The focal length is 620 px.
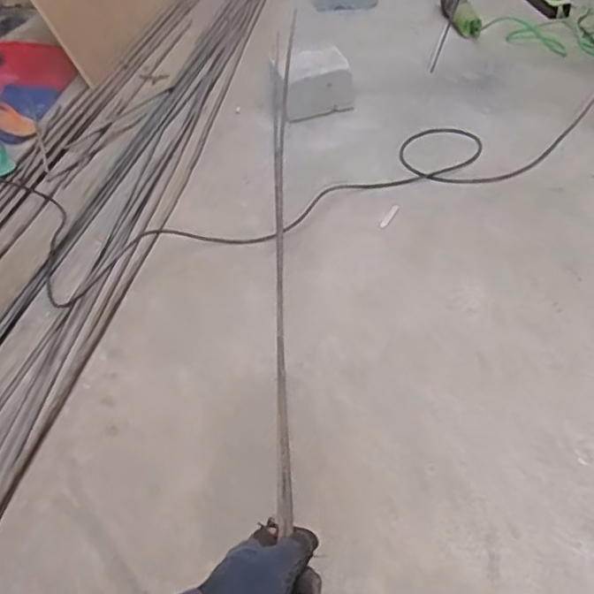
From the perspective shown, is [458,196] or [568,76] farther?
[568,76]

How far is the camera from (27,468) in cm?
79.1

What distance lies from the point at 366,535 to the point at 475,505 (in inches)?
4.89

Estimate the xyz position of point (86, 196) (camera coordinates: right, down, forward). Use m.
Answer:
(-0.447, -0.213, 1.308)

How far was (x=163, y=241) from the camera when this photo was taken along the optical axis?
115.3cm

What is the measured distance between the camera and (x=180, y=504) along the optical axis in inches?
28.66

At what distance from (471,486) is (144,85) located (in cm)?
151.0

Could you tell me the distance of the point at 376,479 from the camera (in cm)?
71.5

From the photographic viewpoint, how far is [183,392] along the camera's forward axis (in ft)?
2.81

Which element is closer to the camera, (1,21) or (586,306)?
(586,306)

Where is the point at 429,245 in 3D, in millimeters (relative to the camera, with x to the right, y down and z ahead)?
(222, -87, 1035)

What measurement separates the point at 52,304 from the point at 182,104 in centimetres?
78.9

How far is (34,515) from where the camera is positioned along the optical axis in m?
0.74

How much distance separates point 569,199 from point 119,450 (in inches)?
33.86

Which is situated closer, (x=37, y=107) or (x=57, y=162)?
(x=57, y=162)

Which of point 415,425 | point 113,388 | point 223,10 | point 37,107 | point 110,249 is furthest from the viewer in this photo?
point 223,10

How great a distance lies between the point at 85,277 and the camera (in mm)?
1079

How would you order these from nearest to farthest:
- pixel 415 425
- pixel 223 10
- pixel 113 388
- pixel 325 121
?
pixel 415 425 → pixel 113 388 → pixel 325 121 → pixel 223 10

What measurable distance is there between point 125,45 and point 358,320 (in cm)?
156.7

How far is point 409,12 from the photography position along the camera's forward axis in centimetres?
208.8

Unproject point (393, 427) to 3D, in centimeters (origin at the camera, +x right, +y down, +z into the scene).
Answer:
(12.1, 16.3, 77.3)

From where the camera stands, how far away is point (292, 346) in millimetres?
872

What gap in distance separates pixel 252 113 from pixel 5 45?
1042mm
